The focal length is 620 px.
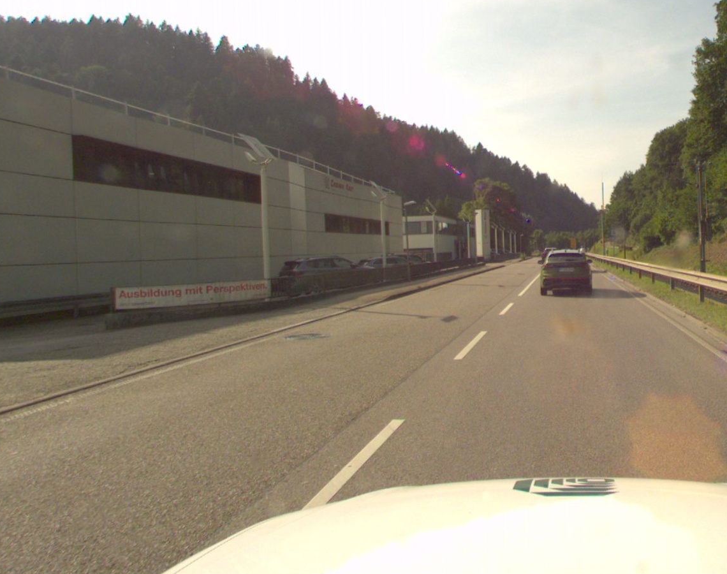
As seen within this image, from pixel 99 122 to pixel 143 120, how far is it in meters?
2.19

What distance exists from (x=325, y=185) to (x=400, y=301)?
25740 millimetres

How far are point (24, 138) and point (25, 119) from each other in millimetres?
530

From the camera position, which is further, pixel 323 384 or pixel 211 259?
pixel 211 259

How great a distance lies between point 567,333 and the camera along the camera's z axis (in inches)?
417

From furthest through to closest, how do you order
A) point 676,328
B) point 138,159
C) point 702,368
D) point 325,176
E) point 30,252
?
point 325,176 → point 138,159 → point 30,252 → point 676,328 → point 702,368

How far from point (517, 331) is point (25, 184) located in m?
16.7

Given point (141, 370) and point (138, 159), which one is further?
point (138, 159)

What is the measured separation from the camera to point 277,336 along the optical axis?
40.4ft

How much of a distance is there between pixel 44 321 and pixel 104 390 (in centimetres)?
1552

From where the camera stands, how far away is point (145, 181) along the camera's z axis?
2705 cm

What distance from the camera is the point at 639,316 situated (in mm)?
12448

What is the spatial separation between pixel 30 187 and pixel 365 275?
10315 millimetres

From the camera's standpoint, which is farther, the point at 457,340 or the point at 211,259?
the point at 211,259

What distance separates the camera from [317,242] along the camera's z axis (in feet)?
138

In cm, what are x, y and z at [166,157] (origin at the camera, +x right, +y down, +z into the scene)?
(-721, -515, 2774)

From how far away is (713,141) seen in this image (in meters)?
61.5

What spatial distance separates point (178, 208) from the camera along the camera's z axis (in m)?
28.4

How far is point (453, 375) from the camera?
24.7 feet

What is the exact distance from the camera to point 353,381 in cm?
764

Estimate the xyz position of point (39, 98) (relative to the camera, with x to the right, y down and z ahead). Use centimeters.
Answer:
(-926, -577, 2242)

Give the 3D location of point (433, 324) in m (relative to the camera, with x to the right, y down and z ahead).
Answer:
(1.52, 0.77, 12.92)

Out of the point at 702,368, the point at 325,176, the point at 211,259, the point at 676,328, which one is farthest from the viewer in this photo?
the point at 325,176
